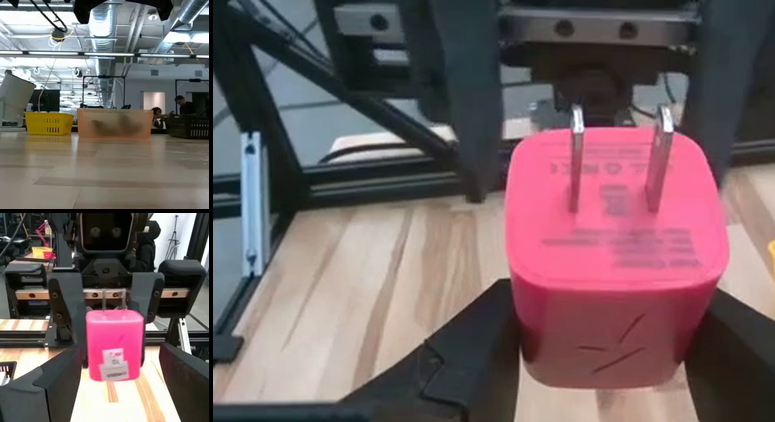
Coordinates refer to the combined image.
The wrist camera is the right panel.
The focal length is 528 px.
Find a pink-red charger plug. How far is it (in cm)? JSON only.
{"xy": [616, 265], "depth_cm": 7.6}
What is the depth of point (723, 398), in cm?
8.3
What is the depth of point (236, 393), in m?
0.42
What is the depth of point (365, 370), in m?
0.43
